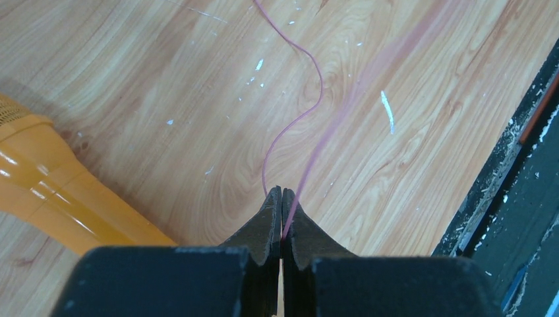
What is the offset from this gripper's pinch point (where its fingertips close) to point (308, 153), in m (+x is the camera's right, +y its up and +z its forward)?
(0.019, 0.023, 0.060)

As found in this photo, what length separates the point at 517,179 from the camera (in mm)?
267

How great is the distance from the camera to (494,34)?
0.813ft

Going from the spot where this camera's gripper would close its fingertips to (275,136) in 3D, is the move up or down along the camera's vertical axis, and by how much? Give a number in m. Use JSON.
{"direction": "up", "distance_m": 0.035}

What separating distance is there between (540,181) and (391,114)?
0.18m

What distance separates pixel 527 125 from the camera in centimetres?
28.4

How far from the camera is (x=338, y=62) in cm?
21.0

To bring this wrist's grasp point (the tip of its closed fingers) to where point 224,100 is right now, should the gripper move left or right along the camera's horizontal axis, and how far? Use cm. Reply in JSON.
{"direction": "left", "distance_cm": 3.9}

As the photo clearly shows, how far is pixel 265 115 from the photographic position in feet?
0.65

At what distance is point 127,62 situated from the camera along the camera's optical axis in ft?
0.57

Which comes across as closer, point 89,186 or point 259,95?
point 89,186

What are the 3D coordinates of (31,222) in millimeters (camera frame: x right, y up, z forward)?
(-124, -30, 138)

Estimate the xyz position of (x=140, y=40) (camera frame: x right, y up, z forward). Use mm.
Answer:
(-88, 74, 173)

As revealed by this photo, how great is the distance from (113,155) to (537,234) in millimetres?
374

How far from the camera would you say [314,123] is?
208 mm

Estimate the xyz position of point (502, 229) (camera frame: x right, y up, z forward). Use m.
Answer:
(0.206, -0.064, 0.266)

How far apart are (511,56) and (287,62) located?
21.2cm

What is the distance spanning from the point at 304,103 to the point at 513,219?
234mm

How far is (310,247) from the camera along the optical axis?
77 millimetres

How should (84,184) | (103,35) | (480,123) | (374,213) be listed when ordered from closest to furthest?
1. (84,184)
2. (103,35)
3. (374,213)
4. (480,123)

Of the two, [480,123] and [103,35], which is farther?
[480,123]

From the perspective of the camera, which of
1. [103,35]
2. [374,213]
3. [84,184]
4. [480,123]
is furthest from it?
[480,123]

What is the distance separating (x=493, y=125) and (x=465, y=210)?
8.0 centimetres

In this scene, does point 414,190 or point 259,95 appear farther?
point 414,190

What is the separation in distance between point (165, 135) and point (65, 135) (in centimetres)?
5.5

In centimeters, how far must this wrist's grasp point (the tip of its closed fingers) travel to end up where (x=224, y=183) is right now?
6.0

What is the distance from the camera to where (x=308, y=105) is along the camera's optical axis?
20.6 cm
